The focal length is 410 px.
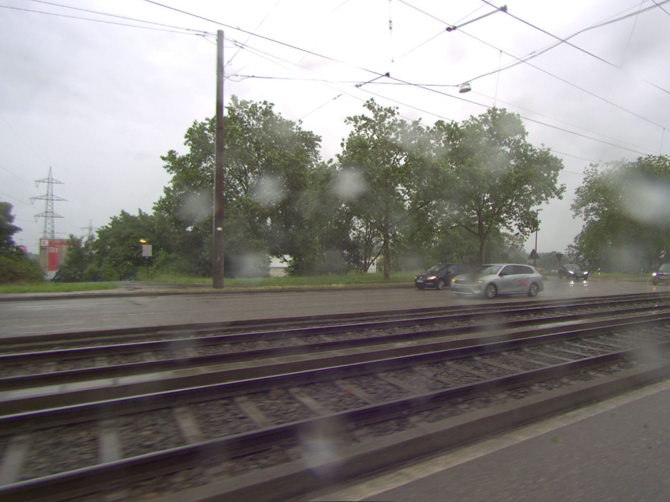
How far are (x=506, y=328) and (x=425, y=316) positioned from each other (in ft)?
7.21

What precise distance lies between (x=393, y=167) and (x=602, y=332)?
66.5ft

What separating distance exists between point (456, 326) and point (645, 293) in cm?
1419

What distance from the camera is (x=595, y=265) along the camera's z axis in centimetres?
4609

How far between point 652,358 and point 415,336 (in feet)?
13.2

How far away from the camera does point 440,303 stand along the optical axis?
1363 centimetres

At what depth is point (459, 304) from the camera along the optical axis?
1246 cm

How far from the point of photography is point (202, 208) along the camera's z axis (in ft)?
123

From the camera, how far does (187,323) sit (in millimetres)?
8551

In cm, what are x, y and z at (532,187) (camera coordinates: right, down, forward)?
(1484, -459, 3053)

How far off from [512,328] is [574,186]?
5265cm

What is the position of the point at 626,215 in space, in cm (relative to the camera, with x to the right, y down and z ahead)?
(3484, -409, 4809)

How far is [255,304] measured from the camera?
13067 mm

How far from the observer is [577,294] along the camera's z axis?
15938 millimetres

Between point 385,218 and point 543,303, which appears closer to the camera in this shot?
point 543,303

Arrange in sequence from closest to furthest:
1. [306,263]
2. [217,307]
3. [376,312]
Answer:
1. [376,312]
2. [217,307]
3. [306,263]

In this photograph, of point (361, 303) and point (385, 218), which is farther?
point (385, 218)

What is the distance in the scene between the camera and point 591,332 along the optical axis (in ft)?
29.5

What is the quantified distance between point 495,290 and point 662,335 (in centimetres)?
808

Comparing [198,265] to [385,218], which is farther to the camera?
[198,265]

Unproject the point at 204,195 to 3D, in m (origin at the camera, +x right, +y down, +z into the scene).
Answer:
(-13.45, -5.57, 43.35)

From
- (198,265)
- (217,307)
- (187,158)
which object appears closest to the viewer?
(217,307)

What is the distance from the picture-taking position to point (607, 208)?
154ft
